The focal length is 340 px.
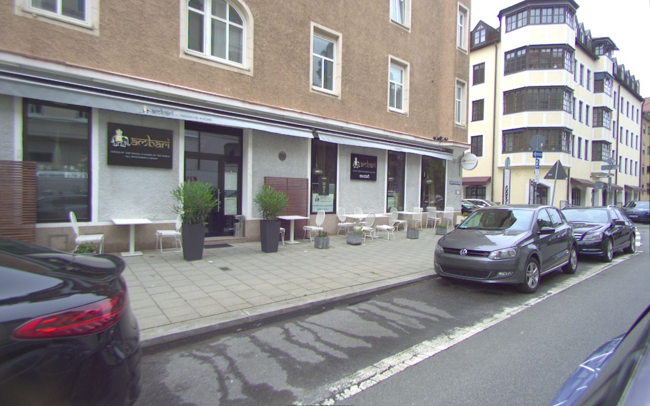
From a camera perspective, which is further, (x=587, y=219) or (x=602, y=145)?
(x=602, y=145)

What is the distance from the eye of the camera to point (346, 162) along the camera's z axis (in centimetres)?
1191

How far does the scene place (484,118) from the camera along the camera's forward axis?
30105 millimetres

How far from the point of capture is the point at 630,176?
135ft

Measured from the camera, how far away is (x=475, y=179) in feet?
98.7

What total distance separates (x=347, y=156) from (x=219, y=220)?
16.5 ft

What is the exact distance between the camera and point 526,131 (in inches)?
1073

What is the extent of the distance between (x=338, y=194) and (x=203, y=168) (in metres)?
6.01

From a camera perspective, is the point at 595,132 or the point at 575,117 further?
the point at 595,132

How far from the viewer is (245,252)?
8.00m

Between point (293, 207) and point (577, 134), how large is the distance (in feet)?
101

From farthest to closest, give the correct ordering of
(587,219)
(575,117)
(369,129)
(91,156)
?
(575,117)
(369,129)
(587,219)
(91,156)

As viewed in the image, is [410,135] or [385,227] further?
[410,135]

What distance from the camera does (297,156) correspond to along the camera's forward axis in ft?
34.9

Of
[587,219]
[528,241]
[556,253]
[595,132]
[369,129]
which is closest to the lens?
[528,241]

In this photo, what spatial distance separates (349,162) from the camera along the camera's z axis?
39.4 feet

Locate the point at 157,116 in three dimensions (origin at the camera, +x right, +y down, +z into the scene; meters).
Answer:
(-3.92, -1.92, 8.08)

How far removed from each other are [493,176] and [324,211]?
2358 cm

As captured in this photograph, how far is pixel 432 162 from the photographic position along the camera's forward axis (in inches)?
647

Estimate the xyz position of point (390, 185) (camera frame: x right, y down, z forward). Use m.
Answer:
(3.00, -0.55, 14.51)

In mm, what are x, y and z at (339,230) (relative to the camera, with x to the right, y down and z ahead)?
(665, 1070, 11704)

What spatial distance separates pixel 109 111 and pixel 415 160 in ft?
36.7

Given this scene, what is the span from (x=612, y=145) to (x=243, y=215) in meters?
39.4
